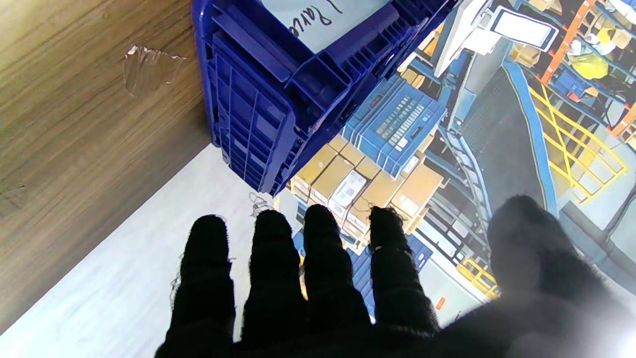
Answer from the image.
How far from the camera would you say the spot at column 44, row 173 is (centimeters)? Just the number.
23.2

The spot at column 99, row 90 or the spot at column 124, row 268, which one's closer?
spot at column 99, row 90

Give the depth of the spot at column 574, row 88 relative to the camera. Answer in centimeters. Just the number.
61.7

Determine whether the spot at column 138, row 258 is positioned farther from the camera than the spot at column 278, row 70.
Yes

How far off is the spot at column 138, row 258 from the spot at column 395, row 77 (centimeters)? Just the number.
61.8

please estimate depth for the spot at column 395, row 77
Answer in centimeters. Just the number.
60.4

